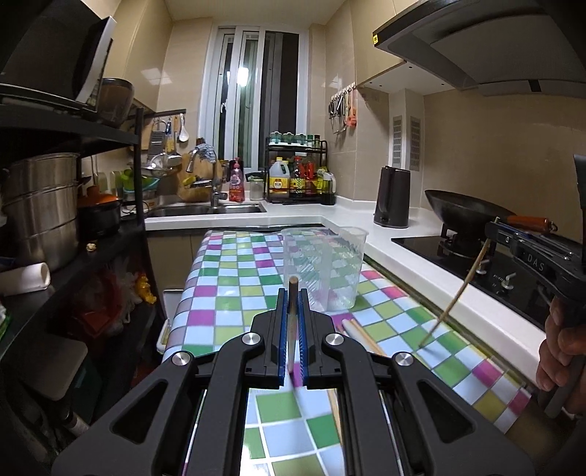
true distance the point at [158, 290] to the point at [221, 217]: 49.7 cm
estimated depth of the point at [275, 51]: 130.3 cm
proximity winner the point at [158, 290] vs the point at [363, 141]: The point at [158, 290]
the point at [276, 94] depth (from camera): 142.5 cm
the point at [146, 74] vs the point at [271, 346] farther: The point at [146, 74]
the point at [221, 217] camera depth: 95.6 cm
